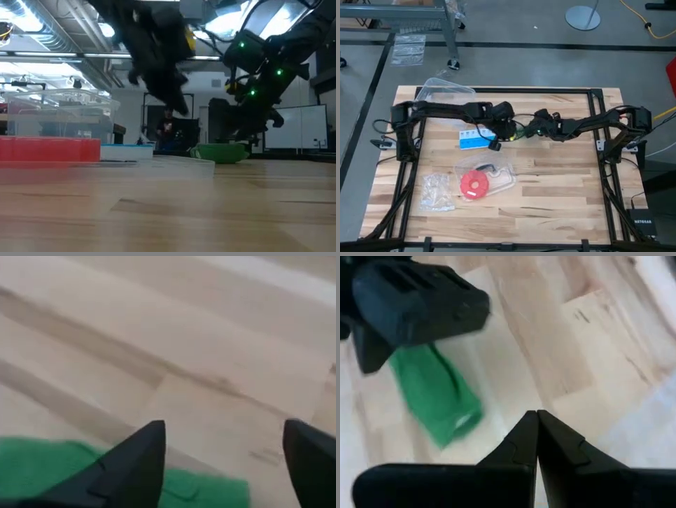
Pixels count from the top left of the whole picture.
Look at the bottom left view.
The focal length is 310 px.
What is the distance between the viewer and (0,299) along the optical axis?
0.738 feet

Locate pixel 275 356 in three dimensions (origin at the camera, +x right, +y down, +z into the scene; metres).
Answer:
(0.065, -0.016, 0.183)

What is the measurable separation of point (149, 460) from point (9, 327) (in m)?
0.174

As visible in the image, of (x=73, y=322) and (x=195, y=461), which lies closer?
(x=195, y=461)

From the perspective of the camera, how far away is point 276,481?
0.491 feet

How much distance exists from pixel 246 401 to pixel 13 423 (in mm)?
129

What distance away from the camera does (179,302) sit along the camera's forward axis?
0.209 m

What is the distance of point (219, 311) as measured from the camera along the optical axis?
0.203 metres

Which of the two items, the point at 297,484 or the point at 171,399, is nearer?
the point at 297,484

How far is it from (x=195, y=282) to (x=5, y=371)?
13.4 centimetres

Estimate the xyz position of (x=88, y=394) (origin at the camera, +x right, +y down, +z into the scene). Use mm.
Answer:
(-45, 7, 183)

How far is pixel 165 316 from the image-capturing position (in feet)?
0.669

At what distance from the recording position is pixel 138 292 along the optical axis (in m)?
0.217

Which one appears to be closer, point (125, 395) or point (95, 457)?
point (95, 457)

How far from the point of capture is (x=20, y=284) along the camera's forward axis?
23.0cm

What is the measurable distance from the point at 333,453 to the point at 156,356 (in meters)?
0.131

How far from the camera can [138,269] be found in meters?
0.227
